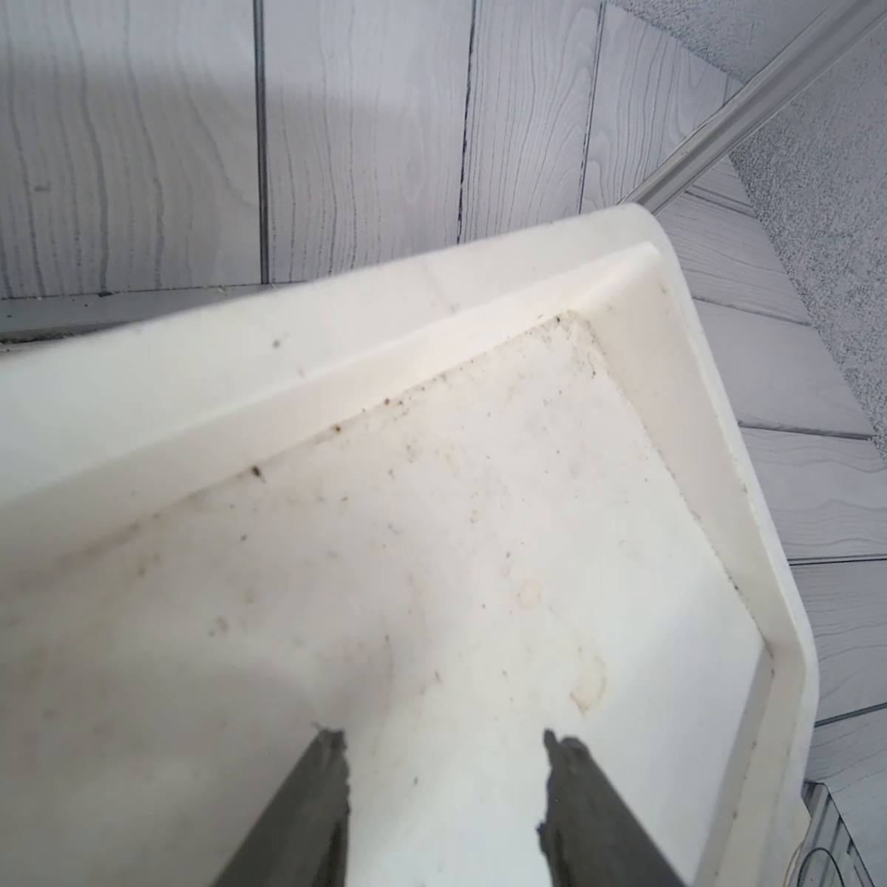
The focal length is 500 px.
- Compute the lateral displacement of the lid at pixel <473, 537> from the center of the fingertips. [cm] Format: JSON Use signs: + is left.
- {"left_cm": -1.2}
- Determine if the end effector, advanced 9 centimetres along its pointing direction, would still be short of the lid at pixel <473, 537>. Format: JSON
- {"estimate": false}
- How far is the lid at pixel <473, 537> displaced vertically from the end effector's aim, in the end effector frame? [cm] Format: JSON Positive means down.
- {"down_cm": -1.3}
